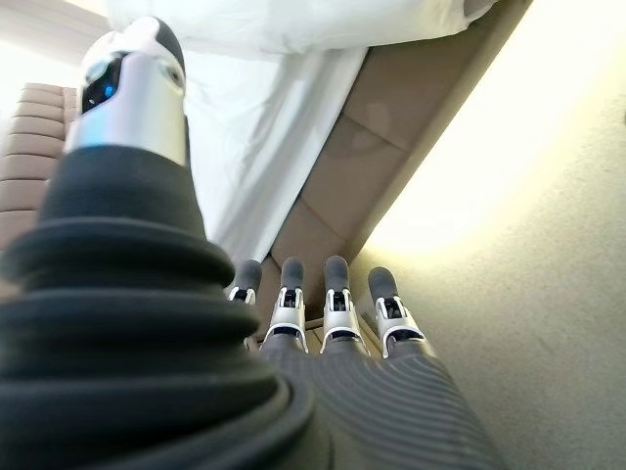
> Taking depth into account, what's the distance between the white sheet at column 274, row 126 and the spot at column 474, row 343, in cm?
58.6 centimetres
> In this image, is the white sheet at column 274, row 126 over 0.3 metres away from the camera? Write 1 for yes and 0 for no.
1
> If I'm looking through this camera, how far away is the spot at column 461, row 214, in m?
0.598 metres
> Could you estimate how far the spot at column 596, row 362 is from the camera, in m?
0.443 metres
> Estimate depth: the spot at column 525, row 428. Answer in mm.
505 millimetres
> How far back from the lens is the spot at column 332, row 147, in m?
0.620 metres
